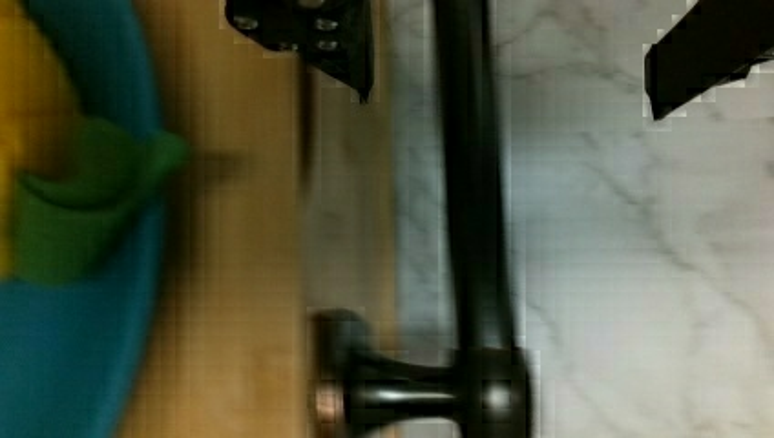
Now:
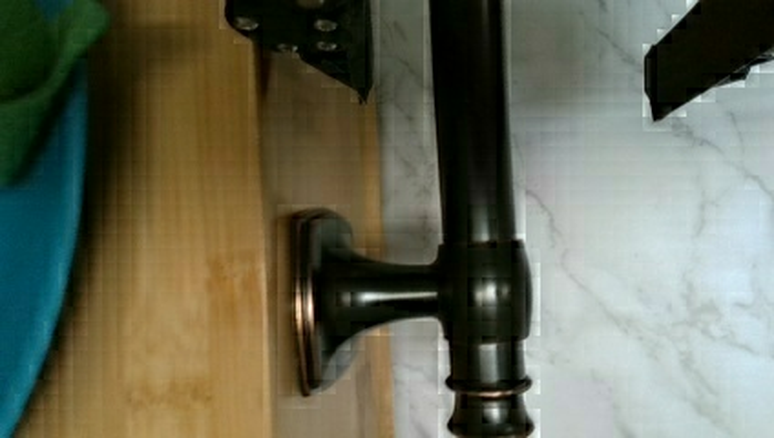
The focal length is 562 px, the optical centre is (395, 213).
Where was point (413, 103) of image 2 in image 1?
[427, 217]
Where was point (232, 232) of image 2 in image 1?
[269, 331]
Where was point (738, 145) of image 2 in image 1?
[727, 269]
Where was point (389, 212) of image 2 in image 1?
[404, 315]
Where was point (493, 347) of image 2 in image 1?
out of view
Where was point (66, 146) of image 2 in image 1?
[140, 251]
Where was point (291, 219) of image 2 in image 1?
[318, 322]
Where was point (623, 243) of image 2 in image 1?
[623, 358]
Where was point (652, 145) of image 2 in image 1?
[647, 265]
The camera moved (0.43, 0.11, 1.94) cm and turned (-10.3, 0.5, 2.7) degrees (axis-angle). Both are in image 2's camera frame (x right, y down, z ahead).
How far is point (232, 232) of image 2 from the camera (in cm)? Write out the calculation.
Match in image 1: (269, 331)
Lens distortion: small
Corrected for the turn = (269, 331) rotated by (10.3, -0.5, -2.7) degrees = (270, 234)
Disparity in x = 270 − 232 = 38 px
Pixels from centre = 270 − 395 = -125 px
Depth = (focal length × move right − pixels from centre × move ahead) / disparity = (562 × 0.43 − (-125) × 1.94) / 38 = (241.66 − (-242.5)) / 38 = 484.16 / 38 = 12.7 cm
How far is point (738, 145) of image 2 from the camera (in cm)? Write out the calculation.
Match in image 1: (727, 269)
Lens distortion: small
Corrected for the turn = (727, 269) rotated by (10.3, -0.5, -2.7) degrees = (721, 152)
Disparity in x = 721 − 738 = -17 px
Pixels from centre = 721 − 395 = 326 px
Depth = (focal length × move right − pixels from centre × move ahead) / disparity = (562 × 0.43 − 326 × 1.94) / (-17) = (241.66 − 632.44) / (-17) = -390.78 / (-17) = 23.0 cm
